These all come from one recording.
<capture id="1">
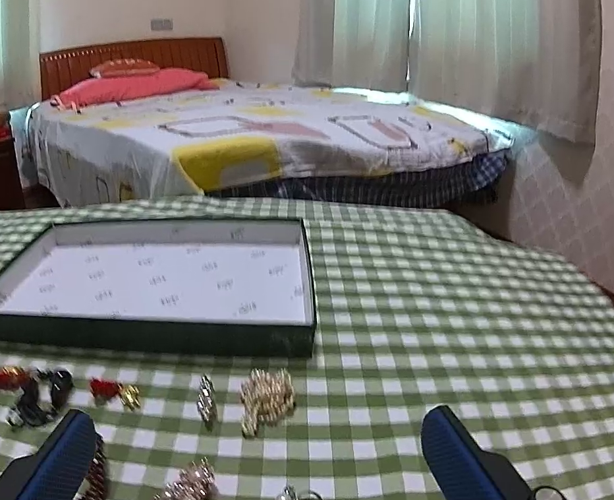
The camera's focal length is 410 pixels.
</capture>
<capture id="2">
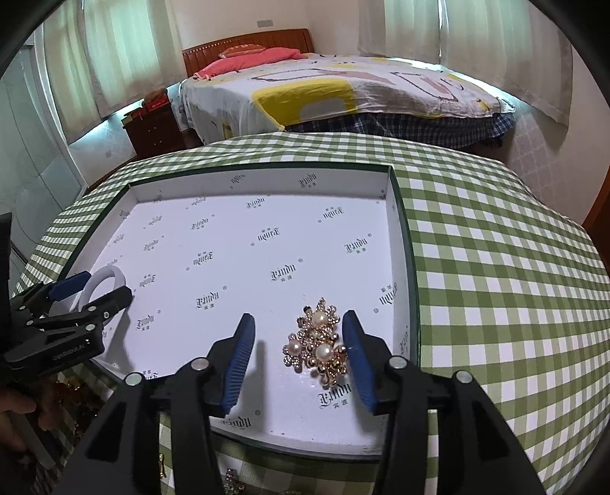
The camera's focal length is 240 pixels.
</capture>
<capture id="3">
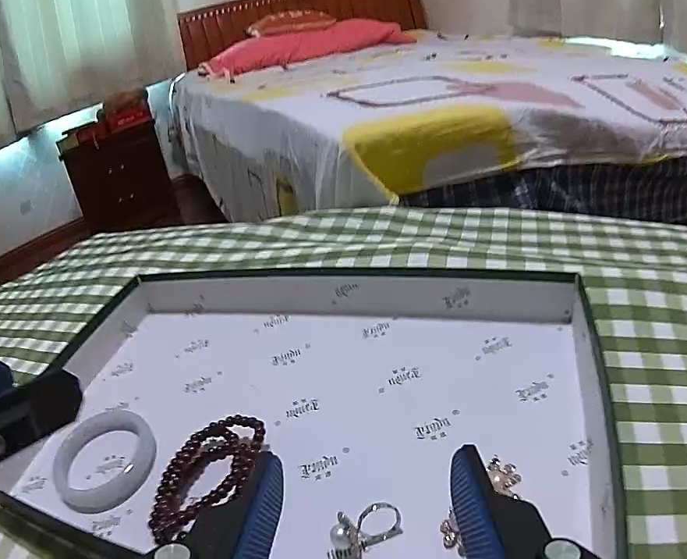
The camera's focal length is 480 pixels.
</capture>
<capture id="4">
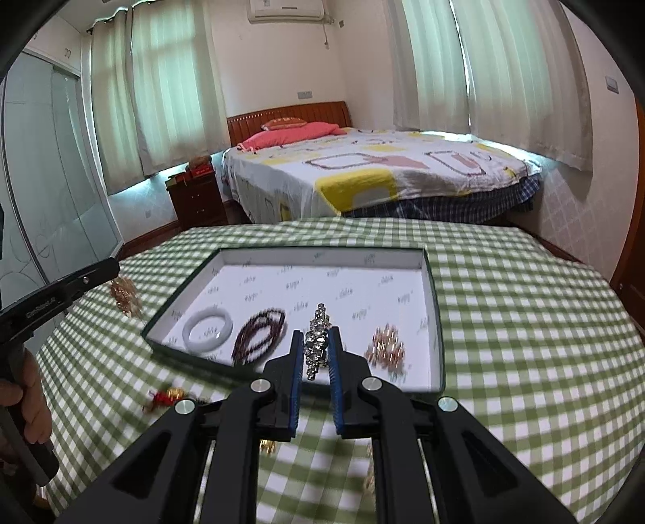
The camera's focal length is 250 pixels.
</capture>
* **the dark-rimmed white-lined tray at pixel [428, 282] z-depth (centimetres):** 27.1
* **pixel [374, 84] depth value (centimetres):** 185.7
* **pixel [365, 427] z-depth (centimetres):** 6.3
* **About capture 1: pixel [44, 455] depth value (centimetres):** 6.9
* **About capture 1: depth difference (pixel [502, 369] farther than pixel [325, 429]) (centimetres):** 6.3
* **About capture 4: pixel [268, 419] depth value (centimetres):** 6.6
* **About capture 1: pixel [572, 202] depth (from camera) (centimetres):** 142.1
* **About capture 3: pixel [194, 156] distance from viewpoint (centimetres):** 180.0
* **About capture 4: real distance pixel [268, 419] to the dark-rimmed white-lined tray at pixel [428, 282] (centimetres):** 25.7
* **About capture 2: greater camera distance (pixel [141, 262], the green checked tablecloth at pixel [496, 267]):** pixel [141, 262]
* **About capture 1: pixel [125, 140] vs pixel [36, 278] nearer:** pixel [36, 278]
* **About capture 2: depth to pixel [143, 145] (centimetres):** 153.1
